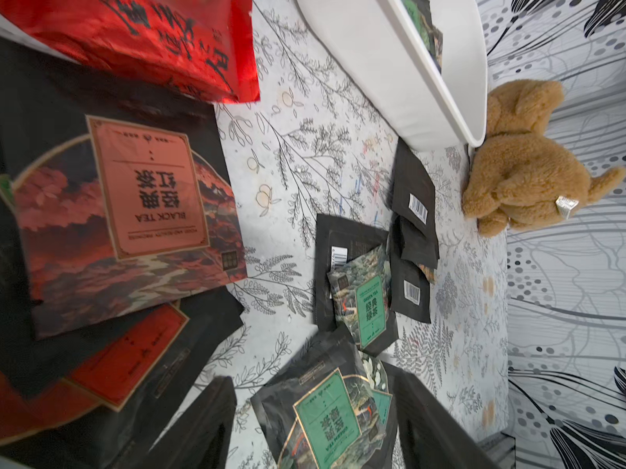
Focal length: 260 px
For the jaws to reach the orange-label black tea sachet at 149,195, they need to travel sixty-six millimetres left, fifty-three millimetres up and forty-two millimetres forward.
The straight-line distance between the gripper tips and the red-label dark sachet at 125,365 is sixty-eight millimetres.
